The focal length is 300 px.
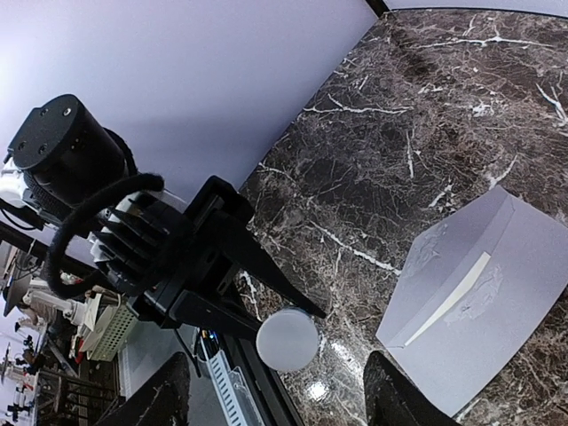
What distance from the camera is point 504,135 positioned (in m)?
0.294

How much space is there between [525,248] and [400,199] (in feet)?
0.577

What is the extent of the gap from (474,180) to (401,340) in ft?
0.664

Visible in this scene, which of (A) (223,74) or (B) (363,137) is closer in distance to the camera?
(B) (363,137)

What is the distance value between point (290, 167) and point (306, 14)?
37.7cm

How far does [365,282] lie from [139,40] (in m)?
0.600

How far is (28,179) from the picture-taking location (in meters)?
0.143

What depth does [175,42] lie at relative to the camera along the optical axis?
1.756 ft

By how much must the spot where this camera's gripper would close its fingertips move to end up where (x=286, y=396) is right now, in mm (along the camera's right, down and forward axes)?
(14, 189, 259)

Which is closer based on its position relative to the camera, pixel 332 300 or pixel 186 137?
pixel 332 300

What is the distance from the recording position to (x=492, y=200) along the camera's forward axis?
274mm

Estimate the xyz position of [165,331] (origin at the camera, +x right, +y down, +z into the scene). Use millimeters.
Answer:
(-256, 274, 641)

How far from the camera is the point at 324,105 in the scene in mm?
610

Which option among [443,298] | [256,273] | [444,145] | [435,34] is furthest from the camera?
[435,34]

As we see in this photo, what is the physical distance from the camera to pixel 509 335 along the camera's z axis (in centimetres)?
20.9

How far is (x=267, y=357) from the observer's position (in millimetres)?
104

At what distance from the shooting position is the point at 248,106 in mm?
657

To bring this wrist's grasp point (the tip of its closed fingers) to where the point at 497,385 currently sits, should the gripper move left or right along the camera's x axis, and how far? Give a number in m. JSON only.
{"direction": "right", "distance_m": 0.202}

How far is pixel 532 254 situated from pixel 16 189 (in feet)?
1.860

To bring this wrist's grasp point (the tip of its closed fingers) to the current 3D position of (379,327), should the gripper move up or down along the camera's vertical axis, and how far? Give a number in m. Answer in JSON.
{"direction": "down", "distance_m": 0.074}

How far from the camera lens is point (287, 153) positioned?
2.054 feet

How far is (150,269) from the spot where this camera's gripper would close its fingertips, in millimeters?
54

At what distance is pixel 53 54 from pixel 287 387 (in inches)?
28.50

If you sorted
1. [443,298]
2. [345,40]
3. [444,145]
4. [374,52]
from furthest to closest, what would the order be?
[345,40] → [374,52] → [444,145] → [443,298]

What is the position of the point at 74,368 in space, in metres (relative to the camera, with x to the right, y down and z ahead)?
(-2.222, 1.716, 2.558)

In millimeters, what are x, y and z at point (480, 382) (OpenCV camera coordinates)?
(190, 156, 207)

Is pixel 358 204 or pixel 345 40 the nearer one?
pixel 358 204
